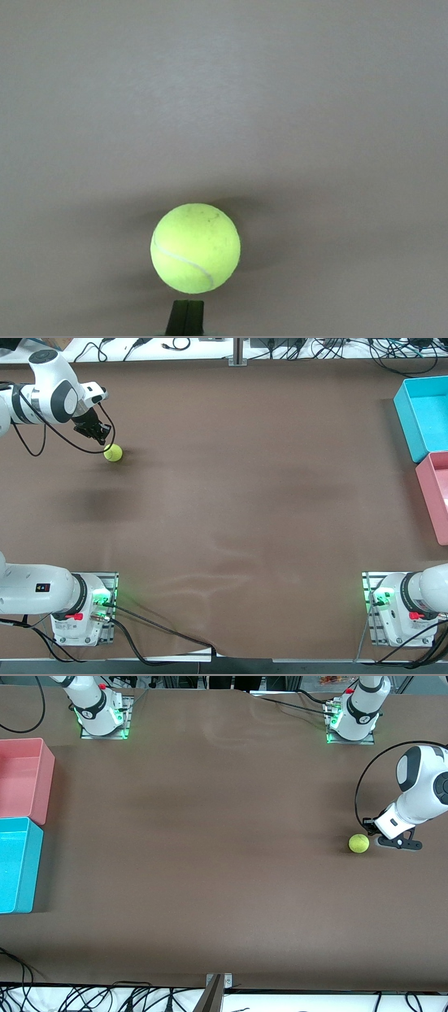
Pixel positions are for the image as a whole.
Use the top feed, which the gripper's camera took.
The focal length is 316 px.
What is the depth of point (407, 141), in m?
0.232
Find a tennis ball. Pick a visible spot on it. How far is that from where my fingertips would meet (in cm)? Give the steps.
Where the fingertips would meet: pixel (187, 318), depth ≈ 16.4 cm
Tennis ball: pixel (194, 248), depth ≈ 17.7 cm
Forward = object depth - fingertip depth = 17.7 - 16.4 = 1.3 cm
Right of the fingertips ≈ 0.3 cm
Down from the fingertips ≈ -3.4 cm
Straight-line distance = √(forward² + right² + down²) = √(1.3² + 0.3² + (-3.4)²) = 3.7 cm
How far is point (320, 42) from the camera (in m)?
0.215
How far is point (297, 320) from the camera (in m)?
0.262
